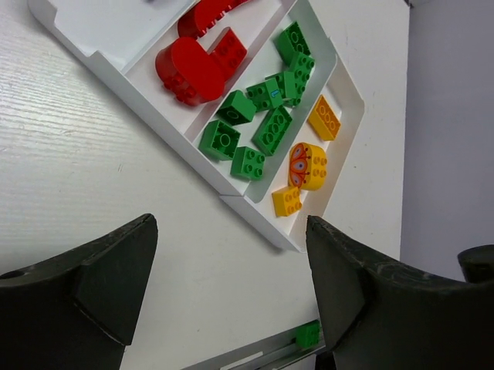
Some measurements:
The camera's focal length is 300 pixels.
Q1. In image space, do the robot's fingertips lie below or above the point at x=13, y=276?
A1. In the photo, the robot's fingertips are above the point at x=13, y=276.

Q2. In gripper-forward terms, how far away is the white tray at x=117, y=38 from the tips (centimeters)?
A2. 18.4 centimeters.

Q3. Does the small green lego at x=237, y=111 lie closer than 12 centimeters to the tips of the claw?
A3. No.

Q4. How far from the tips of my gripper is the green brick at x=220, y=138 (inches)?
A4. About 6.8 inches.

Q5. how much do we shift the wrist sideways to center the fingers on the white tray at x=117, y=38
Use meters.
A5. Roughly 0.104 meters left.

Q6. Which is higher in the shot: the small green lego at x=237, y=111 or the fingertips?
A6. In the shot, the small green lego at x=237, y=111 appears higher than the fingertips.

